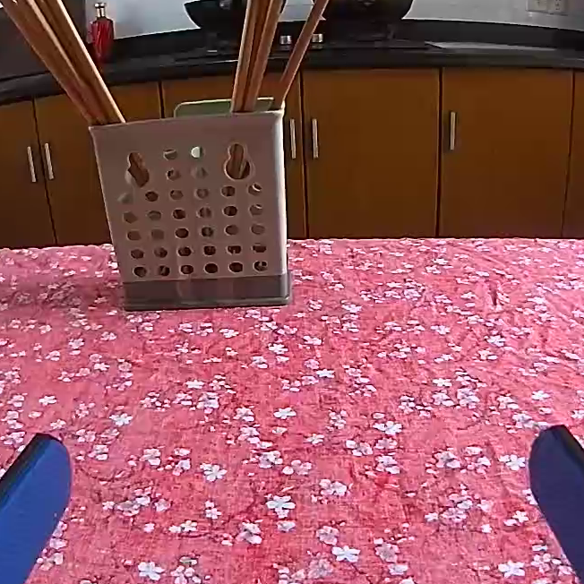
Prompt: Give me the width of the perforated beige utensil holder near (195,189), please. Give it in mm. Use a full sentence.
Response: The real-world width of the perforated beige utensil holder near (195,189) is close to 127mm.

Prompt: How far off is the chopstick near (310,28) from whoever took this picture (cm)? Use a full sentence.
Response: Seen from the camera, the chopstick near (310,28) lies at a depth of 31cm.

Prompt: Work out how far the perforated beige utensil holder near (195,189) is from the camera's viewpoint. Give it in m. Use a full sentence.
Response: Relative to the camera, the perforated beige utensil holder near (195,189) sits at a depth of 0.37m.

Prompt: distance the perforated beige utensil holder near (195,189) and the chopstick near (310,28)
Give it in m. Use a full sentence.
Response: The distance separating the perforated beige utensil holder near (195,189) and the chopstick near (310,28) is roughly 0.13m.

